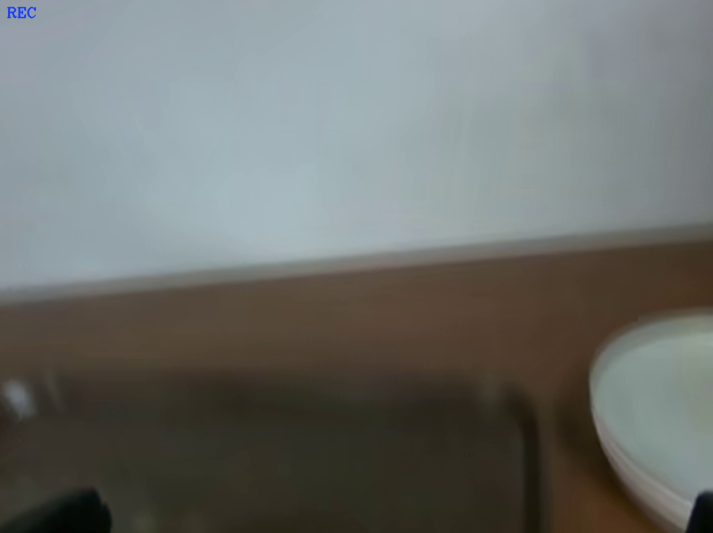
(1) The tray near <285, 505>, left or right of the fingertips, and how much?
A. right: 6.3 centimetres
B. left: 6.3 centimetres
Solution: B
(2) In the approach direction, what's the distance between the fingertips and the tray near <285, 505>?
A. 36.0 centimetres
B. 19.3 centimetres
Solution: B
